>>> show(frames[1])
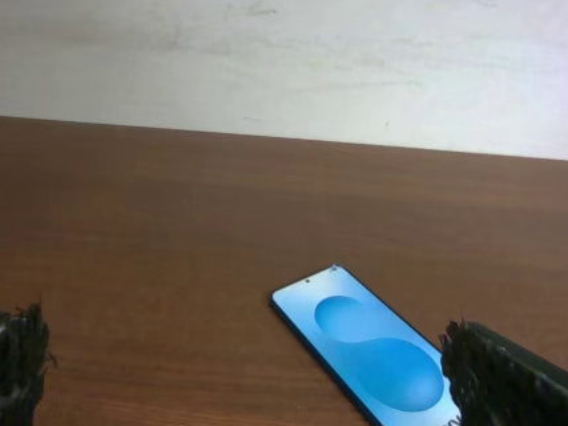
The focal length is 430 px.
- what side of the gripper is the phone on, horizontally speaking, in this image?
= right
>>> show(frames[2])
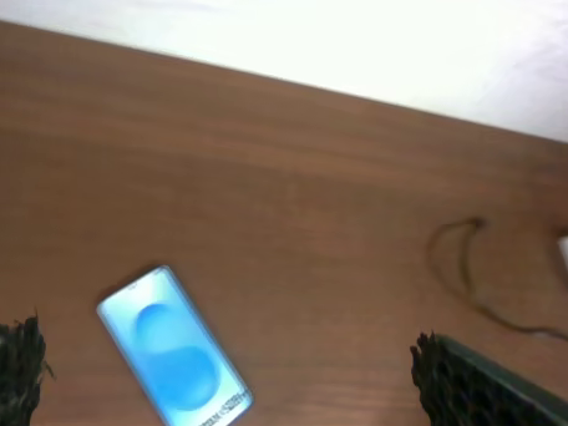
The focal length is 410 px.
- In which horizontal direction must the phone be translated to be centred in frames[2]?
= right
